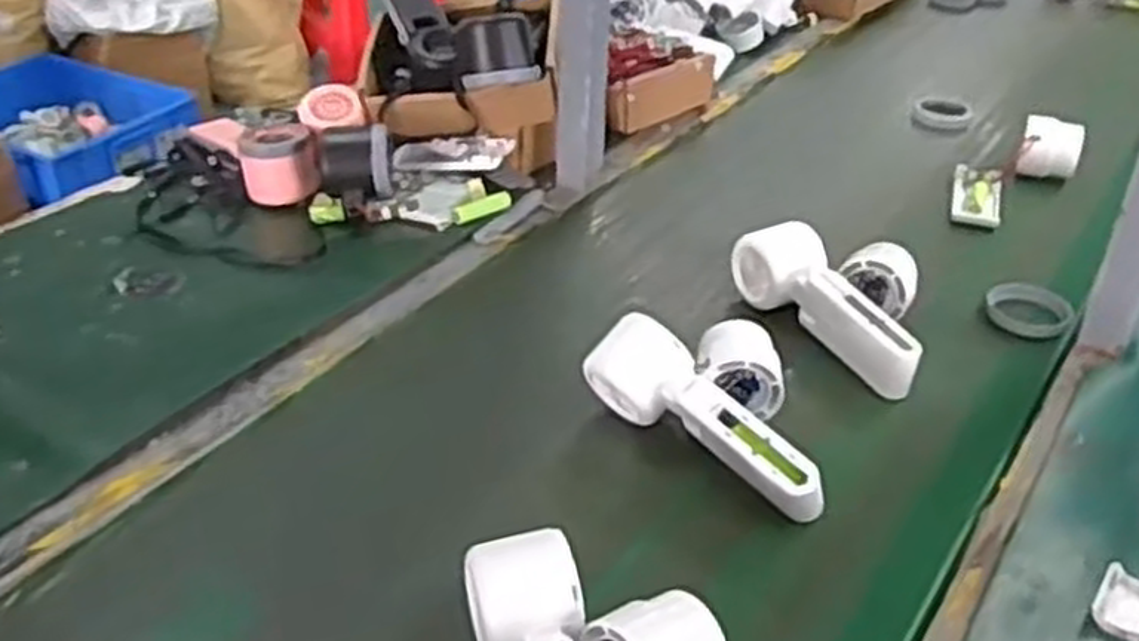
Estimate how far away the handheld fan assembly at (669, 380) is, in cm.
66.0
